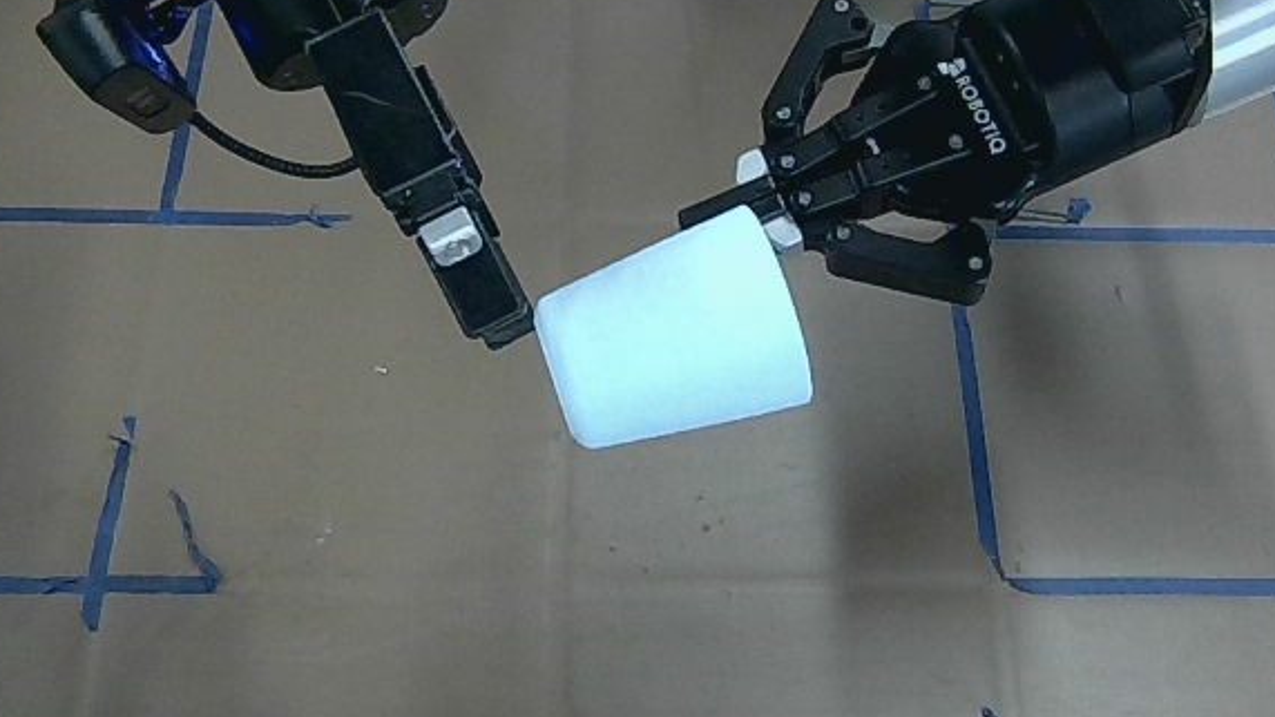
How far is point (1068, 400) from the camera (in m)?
0.93
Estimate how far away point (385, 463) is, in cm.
88.3
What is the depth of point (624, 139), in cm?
100.0
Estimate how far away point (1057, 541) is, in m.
0.88
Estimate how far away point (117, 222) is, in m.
0.95
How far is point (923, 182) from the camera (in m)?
0.56
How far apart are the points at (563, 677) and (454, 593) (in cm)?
7.6
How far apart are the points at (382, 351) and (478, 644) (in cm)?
19.2
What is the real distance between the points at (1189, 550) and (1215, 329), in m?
0.15
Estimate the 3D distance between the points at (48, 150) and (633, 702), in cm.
51.3
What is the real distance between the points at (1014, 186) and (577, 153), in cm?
47.8
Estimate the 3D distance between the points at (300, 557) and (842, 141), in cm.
43.9
